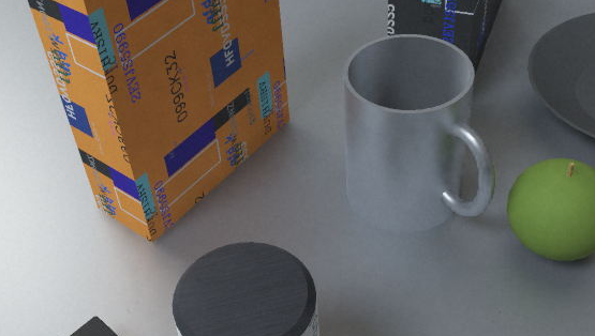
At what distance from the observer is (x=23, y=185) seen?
0.634m

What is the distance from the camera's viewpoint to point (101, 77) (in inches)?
18.82

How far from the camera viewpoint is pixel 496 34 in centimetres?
73.5

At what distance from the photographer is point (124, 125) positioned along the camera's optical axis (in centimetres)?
50.6

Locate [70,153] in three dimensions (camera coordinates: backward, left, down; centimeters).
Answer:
(-65.8, 18.8, -1.2)

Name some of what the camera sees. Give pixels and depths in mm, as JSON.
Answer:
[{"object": "can", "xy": [252, 326], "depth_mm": 395}, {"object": "mug", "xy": [411, 146], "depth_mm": 518}, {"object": "box", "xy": [162, 45], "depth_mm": 504}]

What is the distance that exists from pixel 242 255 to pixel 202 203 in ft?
0.611

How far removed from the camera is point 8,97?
0.717m

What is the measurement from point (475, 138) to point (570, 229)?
82mm

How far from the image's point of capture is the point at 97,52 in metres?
0.463

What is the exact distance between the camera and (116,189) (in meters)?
0.566

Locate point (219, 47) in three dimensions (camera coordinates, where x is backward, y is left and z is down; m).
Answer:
(-0.553, 0.054, -0.083)

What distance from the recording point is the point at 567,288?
536 mm
